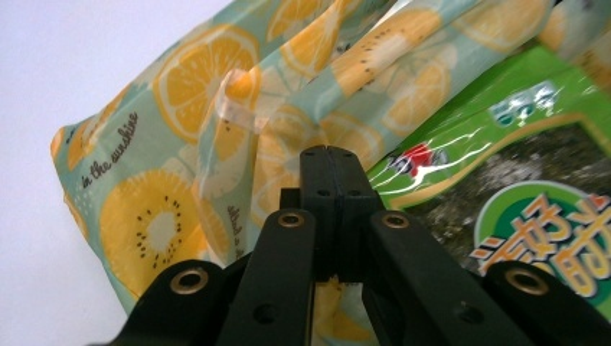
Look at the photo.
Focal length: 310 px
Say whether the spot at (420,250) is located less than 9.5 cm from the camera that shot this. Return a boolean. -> true
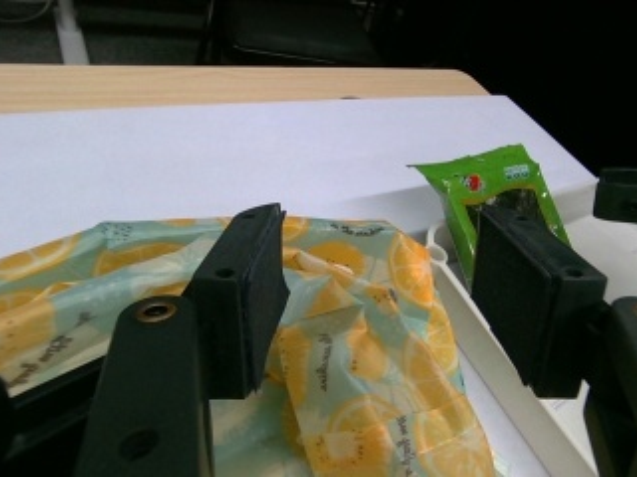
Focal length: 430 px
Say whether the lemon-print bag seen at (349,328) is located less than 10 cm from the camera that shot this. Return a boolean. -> false
